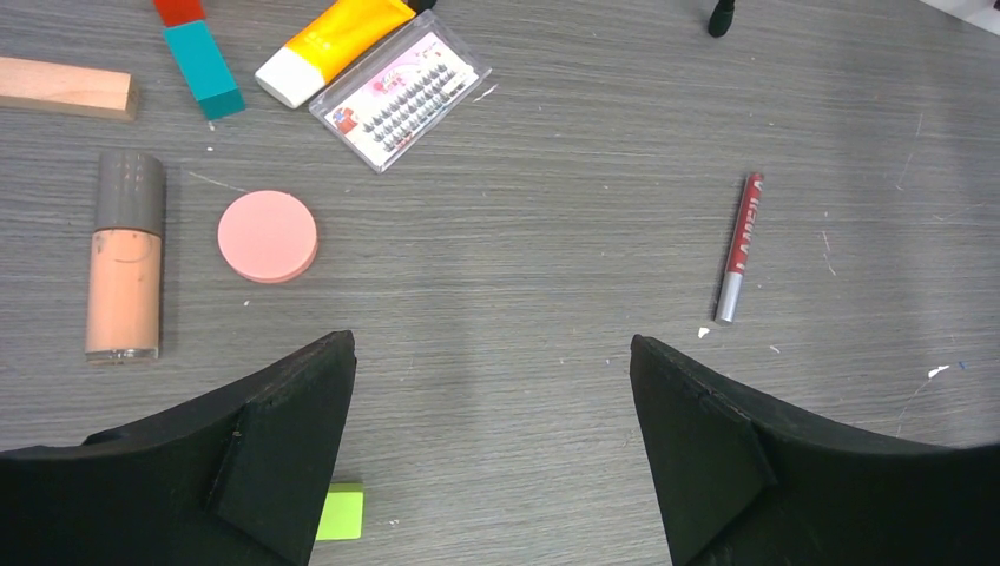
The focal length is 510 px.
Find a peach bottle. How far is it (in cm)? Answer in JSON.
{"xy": [124, 264], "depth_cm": 26.8}
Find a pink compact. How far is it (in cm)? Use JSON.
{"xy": [267, 236], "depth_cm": 30.0}
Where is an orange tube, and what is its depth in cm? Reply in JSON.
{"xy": [336, 41], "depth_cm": 33.3}
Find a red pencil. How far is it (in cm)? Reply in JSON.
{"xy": [741, 244], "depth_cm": 39.5}
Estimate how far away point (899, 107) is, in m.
0.488
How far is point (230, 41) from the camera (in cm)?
33.4
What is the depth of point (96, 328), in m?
0.262
